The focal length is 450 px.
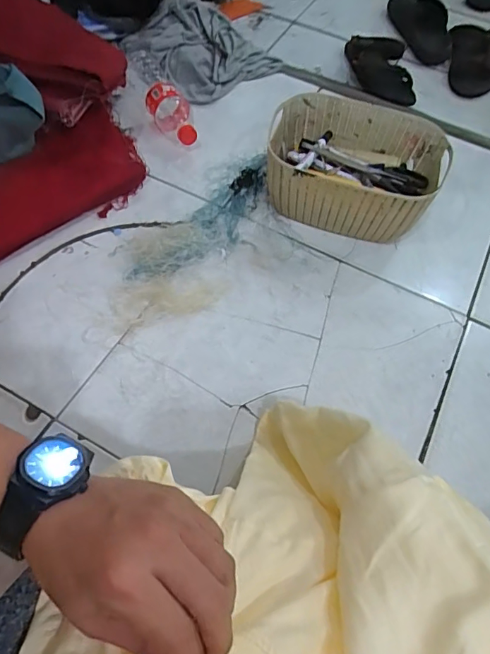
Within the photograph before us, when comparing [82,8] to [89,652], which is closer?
[89,652]

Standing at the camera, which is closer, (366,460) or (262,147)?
(366,460)

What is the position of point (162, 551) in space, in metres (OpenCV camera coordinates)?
(-0.043, 0.115, 0.232)

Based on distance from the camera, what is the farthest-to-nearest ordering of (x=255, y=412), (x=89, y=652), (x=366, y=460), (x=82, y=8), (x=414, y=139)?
(x=82, y=8), (x=414, y=139), (x=255, y=412), (x=366, y=460), (x=89, y=652)

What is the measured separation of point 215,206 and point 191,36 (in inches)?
16.75

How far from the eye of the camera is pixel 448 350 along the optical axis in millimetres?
609

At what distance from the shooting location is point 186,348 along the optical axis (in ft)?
1.949

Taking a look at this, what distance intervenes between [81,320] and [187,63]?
1.877 feet

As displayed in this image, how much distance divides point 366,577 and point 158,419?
30.7cm

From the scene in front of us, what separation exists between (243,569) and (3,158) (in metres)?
0.590

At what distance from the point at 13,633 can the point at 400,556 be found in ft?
0.848

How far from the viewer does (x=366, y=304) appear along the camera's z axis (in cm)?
64.2

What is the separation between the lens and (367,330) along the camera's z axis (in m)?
0.621

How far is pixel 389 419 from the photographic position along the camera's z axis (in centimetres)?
56.3

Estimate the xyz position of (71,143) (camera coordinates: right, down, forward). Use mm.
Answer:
(-247, -261, 642)

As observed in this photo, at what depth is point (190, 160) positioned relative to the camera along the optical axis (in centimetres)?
77.2

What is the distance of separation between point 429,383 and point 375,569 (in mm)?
329

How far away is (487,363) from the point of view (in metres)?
0.605

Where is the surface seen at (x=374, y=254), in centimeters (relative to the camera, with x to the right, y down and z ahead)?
(19.7, -11.0, 68.7)

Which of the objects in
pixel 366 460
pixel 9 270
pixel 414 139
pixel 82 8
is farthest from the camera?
pixel 82 8

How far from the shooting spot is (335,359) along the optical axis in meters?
0.601

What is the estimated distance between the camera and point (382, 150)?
738mm
